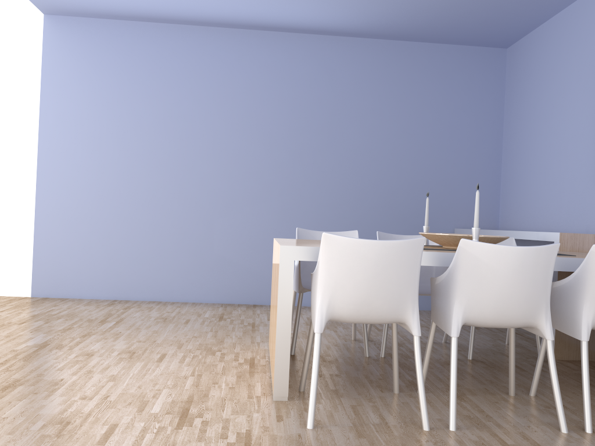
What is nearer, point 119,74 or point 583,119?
point 583,119

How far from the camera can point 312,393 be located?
211 cm

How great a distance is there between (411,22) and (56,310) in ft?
13.1

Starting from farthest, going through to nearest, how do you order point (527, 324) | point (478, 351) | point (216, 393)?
point (478, 351) → point (216, 393) → point (527, 324)

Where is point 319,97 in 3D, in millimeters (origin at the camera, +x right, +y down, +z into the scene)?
(222, -1247, 5107)

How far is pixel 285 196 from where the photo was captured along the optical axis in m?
5.09

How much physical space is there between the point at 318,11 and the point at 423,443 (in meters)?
3.75

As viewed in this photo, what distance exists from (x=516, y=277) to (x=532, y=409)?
0.72 m

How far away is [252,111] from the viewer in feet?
16.6

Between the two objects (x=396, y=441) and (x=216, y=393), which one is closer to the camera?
(x=396, y=441)

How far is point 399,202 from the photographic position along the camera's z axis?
5.17 meters

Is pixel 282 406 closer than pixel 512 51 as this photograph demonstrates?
Yes

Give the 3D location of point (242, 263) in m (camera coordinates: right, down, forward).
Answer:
(-0.54, 0.40, 5.06)

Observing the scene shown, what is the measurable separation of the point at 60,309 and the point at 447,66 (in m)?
4.29

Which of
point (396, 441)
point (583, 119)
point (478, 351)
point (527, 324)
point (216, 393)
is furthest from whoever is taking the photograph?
point (583, 119)

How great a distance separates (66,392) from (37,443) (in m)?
0.55

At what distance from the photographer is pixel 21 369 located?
2.67 meters

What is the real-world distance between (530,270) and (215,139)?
11.5 ft

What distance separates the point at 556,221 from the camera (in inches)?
167

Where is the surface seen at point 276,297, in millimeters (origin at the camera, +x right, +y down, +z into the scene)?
(-99, 358, 2472)

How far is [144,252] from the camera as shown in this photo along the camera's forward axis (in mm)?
4985

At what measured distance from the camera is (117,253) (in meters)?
4.97

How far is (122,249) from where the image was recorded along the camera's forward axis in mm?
4970
